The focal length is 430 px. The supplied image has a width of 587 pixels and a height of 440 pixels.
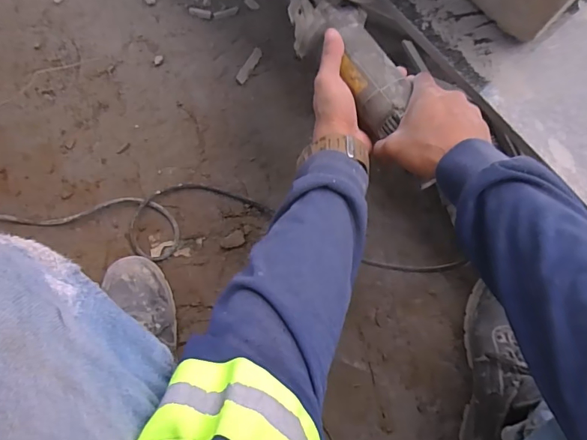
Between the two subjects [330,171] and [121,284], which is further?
[121,284]

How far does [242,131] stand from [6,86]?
40.1cm

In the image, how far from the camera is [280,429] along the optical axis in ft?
0.780

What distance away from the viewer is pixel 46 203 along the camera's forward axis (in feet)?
2.245

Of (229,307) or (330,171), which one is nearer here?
(229,307)

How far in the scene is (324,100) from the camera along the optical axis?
414 millimetres

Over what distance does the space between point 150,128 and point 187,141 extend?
0.215ft

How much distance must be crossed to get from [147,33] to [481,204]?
25.31 inches

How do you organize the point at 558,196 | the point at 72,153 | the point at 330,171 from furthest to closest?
1. the point at 72,153
2. the point at 330,171
3. the point at 558,196

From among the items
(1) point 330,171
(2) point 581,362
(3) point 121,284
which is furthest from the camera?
(3) point 121,284

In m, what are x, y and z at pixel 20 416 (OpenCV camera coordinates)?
(-0.110, 0.079, 0.176)

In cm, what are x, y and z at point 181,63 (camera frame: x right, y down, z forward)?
(-19.2, -26.7, 72.4)

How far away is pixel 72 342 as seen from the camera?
21.0 cm

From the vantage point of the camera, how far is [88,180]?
2.266 feet

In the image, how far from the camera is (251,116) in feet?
2.313

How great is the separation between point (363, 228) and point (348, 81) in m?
0.161

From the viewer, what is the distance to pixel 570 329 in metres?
0.270

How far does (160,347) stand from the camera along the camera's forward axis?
0.918 ft

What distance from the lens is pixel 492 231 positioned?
0.319 meters

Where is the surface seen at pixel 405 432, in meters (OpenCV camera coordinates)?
(0.159, 0.302, 0.634)

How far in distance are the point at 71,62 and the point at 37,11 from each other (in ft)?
0.390

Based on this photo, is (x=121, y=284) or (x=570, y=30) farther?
(x=121, y=284)

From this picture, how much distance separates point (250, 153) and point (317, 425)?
492 millimetres
